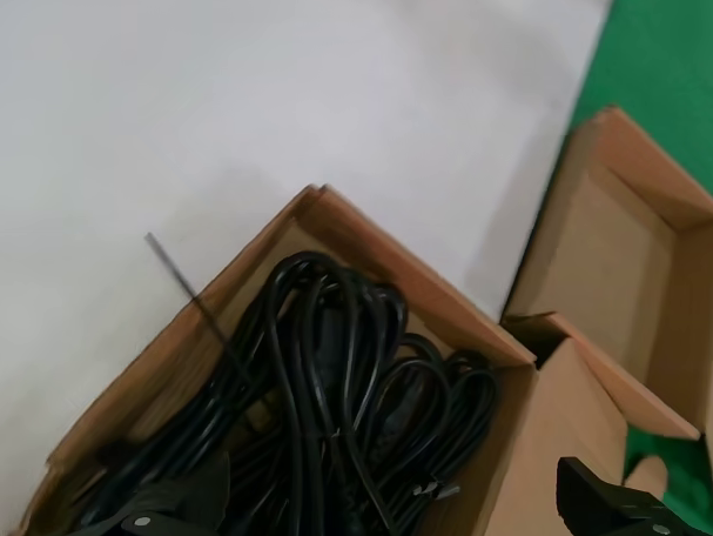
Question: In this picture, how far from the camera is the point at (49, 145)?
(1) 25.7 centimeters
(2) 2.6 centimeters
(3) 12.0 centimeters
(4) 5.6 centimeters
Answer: (1) 25.7 centimeters

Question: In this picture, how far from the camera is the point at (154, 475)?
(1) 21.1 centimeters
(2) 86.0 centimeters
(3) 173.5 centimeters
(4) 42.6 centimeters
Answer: (1) 21.1 centimeters

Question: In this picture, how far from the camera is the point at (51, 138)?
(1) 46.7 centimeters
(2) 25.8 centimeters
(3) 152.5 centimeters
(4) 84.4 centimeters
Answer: (2) 25.8 centimeters

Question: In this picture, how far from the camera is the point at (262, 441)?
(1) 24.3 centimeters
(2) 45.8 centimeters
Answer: (1) 24.3 centimeters

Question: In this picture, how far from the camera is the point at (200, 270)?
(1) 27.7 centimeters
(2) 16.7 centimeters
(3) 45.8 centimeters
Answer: (1) 27.7 centimeters

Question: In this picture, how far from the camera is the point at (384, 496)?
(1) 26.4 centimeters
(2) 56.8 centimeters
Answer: (1) 26.4 centimeters

